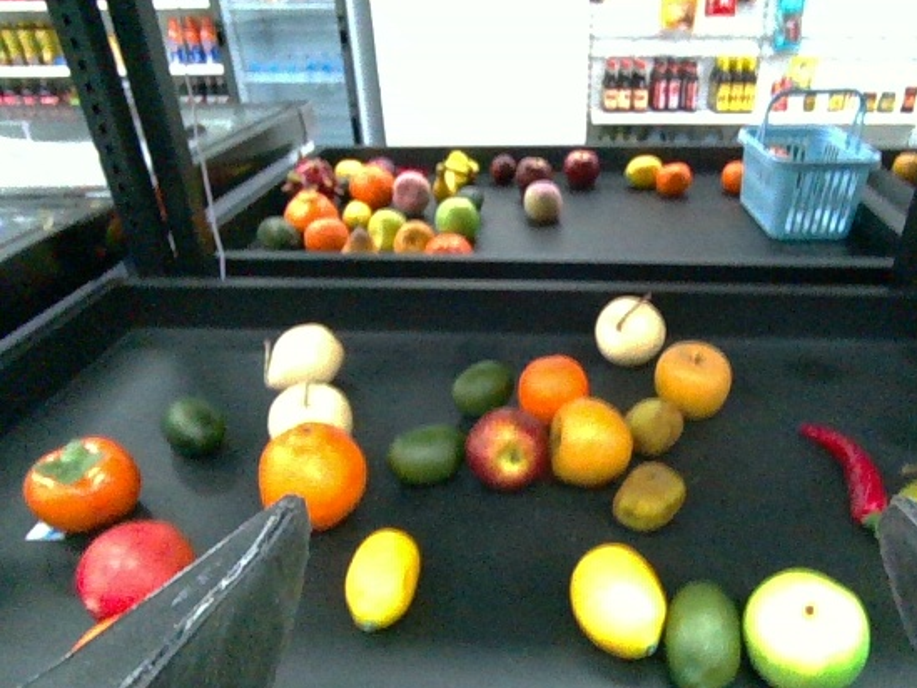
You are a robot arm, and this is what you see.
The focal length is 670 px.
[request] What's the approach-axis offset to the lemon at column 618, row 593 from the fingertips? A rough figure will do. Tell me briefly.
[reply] Approx. 28 cm.
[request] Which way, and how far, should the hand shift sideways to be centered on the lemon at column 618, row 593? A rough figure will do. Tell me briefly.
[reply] I'd say 6 cm to the right.
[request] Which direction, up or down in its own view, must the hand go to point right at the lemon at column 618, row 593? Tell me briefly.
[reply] Shift down, then it points at the lemon at column 618, row 593.
